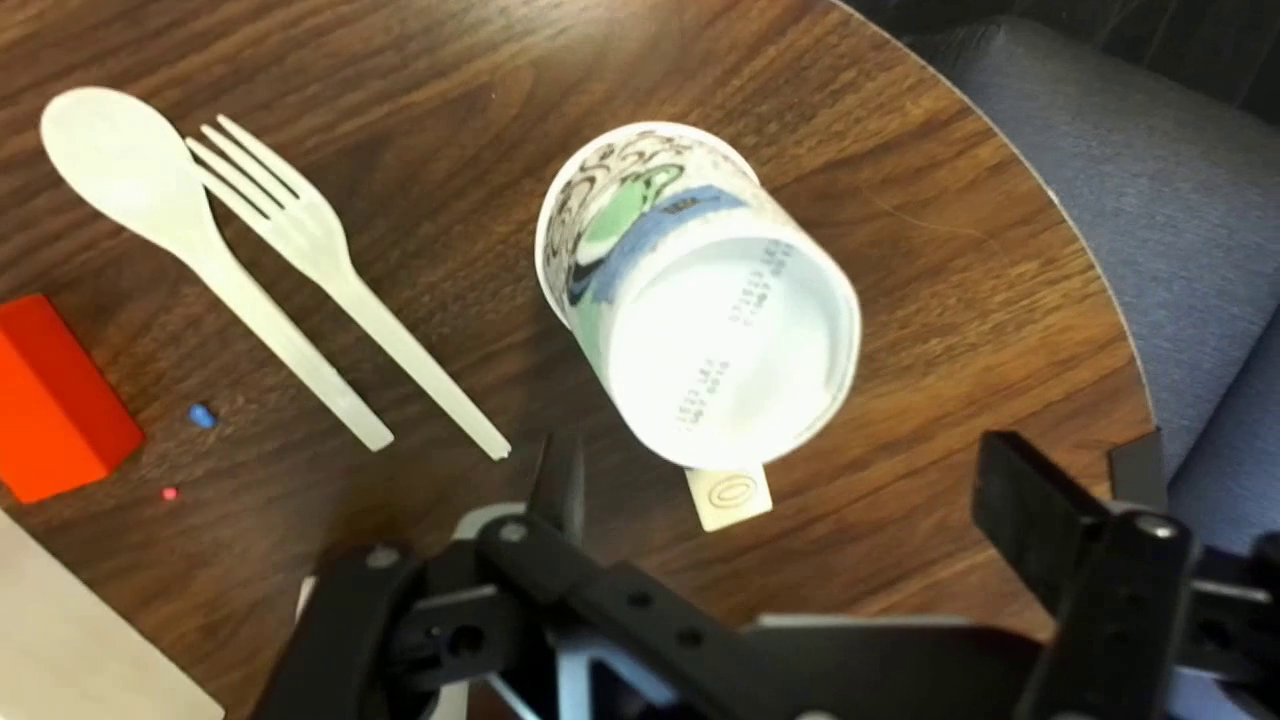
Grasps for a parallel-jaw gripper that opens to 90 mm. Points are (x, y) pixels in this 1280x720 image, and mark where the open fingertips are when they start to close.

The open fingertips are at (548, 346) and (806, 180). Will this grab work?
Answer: Yes

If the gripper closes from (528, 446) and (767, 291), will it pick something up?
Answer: No

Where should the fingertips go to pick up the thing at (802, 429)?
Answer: [[563, 379], [829, 206]]

